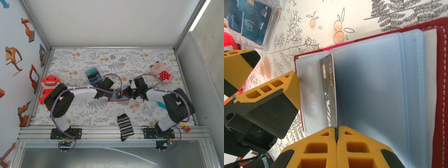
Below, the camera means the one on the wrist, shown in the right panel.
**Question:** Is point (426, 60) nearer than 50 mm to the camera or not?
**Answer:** nope

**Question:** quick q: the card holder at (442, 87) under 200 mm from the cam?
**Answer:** yep

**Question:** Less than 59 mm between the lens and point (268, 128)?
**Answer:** nope

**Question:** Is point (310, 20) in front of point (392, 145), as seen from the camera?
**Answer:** nope

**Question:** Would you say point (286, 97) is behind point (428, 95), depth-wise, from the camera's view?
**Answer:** yep

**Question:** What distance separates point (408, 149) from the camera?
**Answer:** 83 mm

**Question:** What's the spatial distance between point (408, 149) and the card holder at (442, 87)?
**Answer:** 42 mm

